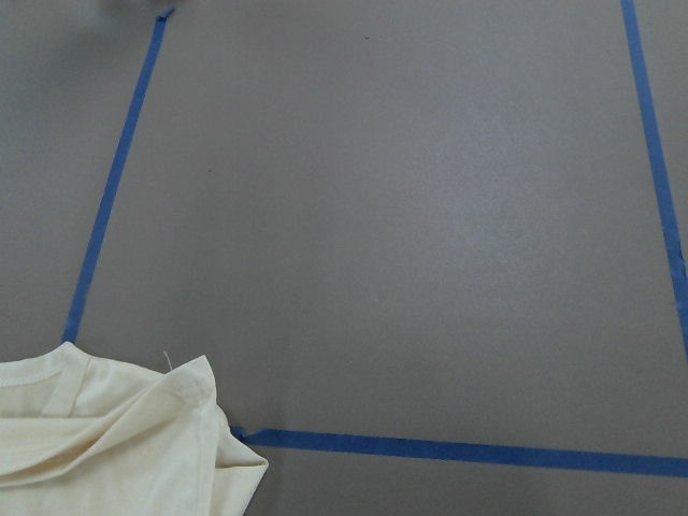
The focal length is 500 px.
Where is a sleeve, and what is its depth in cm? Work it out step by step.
Pixel: (240, 467)
Opposite edges: (215, 460), (267, 463)
Span in the image = √((267 − 215)² + (463 − 460)²) = 52 px
Actual span ≈ 2.9 cm
Depth = focal length × actual span ÷ span in the image = 500 × 2.9 ÷ 52 = 27.9 cm
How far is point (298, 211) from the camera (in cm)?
35.7
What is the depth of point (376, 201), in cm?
35.6
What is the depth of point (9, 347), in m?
0.334
